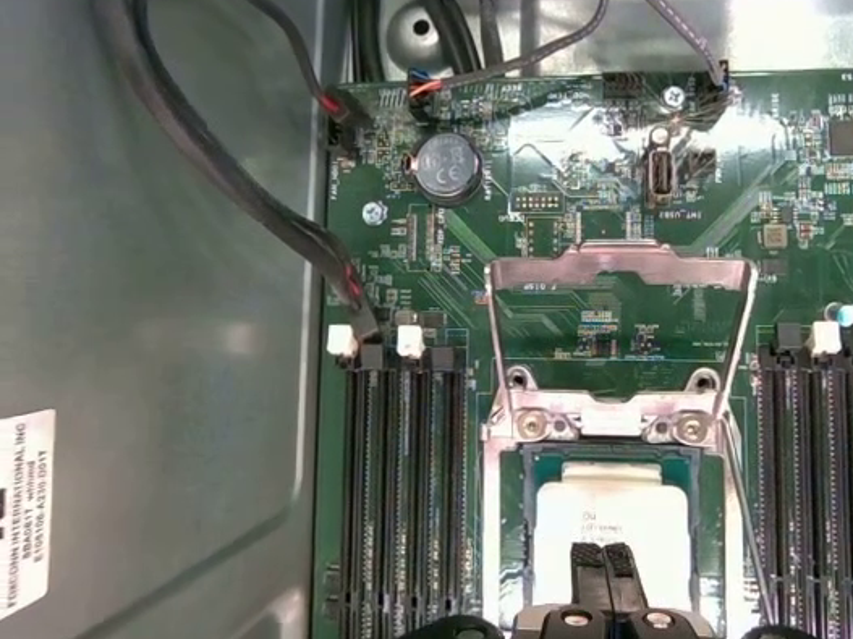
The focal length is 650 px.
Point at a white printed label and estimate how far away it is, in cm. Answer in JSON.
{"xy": [26, 437], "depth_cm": 9.9}
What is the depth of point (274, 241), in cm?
17.9
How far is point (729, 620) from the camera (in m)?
0.180
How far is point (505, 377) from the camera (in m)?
0.193
